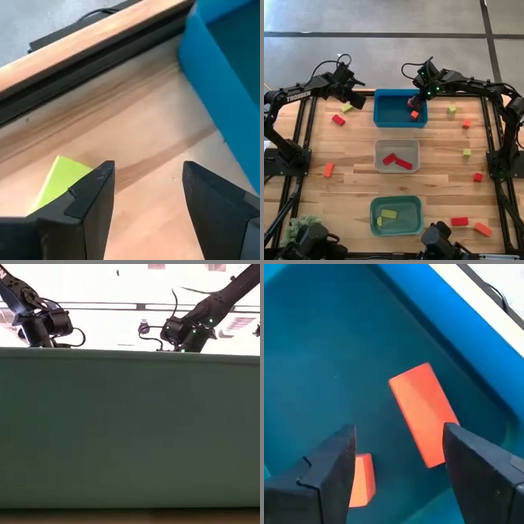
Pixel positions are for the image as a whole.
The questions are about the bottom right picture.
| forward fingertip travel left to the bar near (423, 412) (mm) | 52 |
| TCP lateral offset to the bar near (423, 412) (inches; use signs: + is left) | -0.7 |
